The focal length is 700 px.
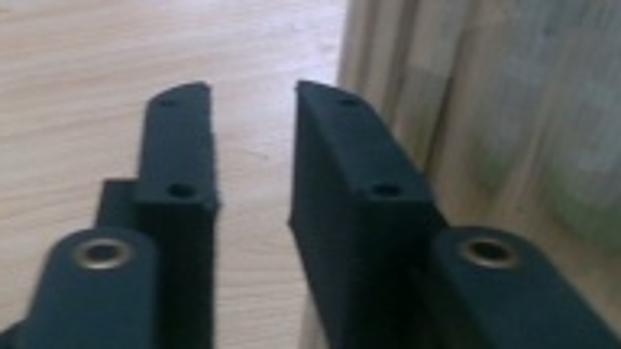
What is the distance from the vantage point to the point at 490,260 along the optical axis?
7.5 centimetres

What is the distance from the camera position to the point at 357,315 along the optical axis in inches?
3.30

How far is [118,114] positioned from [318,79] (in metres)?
0.12

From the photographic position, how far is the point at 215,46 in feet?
1.37

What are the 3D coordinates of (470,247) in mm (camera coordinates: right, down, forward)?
(16, 7, 76)

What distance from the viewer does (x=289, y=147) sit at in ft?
1.20

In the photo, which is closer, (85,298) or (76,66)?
(85,298)

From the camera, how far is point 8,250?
0.28m

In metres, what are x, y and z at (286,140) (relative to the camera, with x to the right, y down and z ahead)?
(-0.014, -0.018, 0.368)

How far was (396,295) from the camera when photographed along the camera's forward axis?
8.3 cm

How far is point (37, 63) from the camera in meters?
0.38

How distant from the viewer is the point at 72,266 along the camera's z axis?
6.6 centimetres

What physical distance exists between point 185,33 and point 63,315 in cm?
38.0

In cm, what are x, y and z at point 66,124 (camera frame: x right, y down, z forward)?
(-12.5, -2.5, 34.6)

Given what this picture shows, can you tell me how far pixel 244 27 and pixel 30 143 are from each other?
164 mm

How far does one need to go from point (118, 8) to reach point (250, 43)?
0.09 metres

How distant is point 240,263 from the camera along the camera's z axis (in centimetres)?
30.6

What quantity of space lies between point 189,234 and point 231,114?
299 millimetres

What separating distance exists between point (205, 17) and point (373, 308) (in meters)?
0.38
